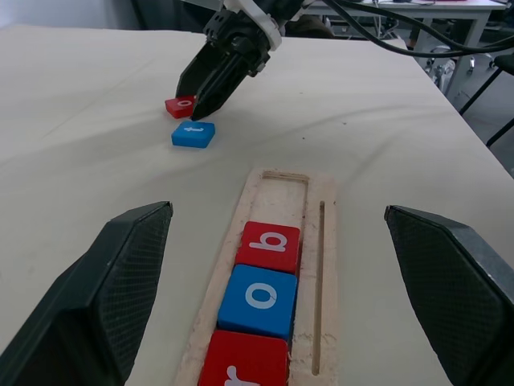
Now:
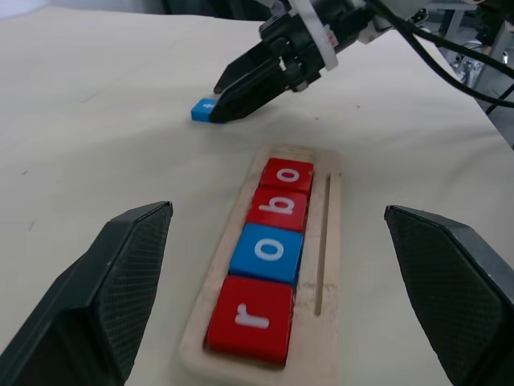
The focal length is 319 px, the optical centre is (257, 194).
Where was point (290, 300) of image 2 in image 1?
[285, 358]
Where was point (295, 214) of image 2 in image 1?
[289, 252]
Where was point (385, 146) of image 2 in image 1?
[376, 168]
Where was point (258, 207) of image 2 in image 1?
[248, 244]
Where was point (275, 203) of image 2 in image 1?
[267, 240]
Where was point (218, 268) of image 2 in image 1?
[206, 320]
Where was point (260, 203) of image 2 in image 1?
[250, 240]
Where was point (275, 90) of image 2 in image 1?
moved
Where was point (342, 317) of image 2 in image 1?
[343, 371]
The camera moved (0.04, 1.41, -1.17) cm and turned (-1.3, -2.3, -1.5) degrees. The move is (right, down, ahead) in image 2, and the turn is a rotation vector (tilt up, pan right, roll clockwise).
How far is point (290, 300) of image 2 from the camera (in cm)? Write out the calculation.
In image 1: (285, 358)
Lens distortion: small
Without the rotation = (285, 358) rotated by (1.3, 2.3, 1.5) degrees = (293, 350)
Shift in y = 350 - 300 = 50 px
Pixels from centre = 350 - 194 = 156 px
Depth = (focal length * move down - pixels from centre * move ahead) / shift = (319 * 1.41 - 156 * (-1.17)) / 50 = (449.79 - (-182.52)) / 50 = 632.31 / 50 = 12.6 cm
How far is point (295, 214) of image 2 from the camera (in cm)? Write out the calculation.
In image 1: (289, 252)
Lens distortion: small
Without the rotation = (289, 252) rotated by (1.3, 2.3, 1.5) degrees = (300, 246)
Shift in y = 246 - 214 = 32 px
Pixels from centre = 246 - 194 = 52 px
Depth = (focal length * move down - pixels from centre * move ahead) / shift = (319 * 1.41 - 52 * (-1.17)) / 32 = (449.79 - (-60.84)) / 32 = 510.63 / 32 = 16.0 cm
